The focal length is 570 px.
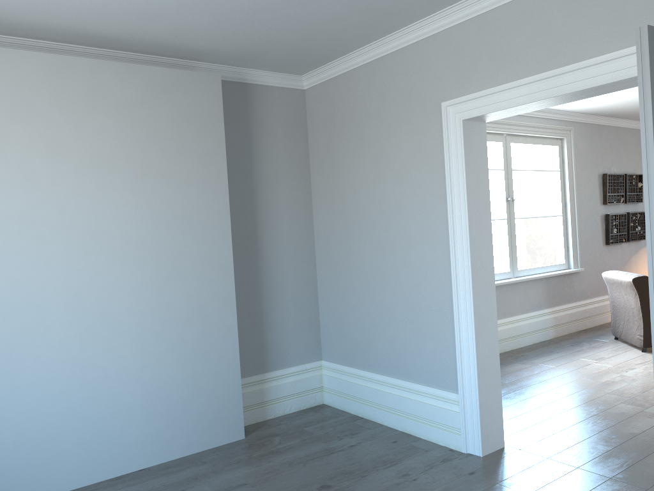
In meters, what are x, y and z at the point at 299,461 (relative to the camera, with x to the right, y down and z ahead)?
(-0.18, 1.39, 3.59)

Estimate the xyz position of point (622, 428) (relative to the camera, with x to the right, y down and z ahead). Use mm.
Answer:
(1986, 1251, 3808)

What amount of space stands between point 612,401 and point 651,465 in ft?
3.96

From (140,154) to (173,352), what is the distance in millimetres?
1320

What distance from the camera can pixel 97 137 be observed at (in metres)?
3.51

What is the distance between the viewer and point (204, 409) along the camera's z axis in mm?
3892

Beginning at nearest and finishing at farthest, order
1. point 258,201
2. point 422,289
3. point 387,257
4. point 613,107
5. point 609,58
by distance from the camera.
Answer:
point 609,58 → point 422,289 → point 387,257 → point 258,201 → point 613,107

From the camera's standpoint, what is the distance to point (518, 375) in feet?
17.2

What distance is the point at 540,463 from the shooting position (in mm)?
3342

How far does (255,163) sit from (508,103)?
6.77ft

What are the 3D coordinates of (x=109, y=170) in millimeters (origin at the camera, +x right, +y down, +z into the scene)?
(-1364, -448, 3553)

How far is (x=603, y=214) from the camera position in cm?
761

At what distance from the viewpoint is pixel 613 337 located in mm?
6629

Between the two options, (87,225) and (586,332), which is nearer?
(87,225)

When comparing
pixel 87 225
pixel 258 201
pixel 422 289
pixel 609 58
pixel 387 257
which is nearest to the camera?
pixel 609 58

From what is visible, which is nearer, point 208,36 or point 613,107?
point 208,36

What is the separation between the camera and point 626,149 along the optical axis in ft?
26.4

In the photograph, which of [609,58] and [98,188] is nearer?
[609,58]

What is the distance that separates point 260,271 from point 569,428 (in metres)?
2.49

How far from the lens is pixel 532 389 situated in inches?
189

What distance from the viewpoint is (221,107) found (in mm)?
4017

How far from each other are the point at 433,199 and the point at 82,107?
2271mm

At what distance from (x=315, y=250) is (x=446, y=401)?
1.73 metres
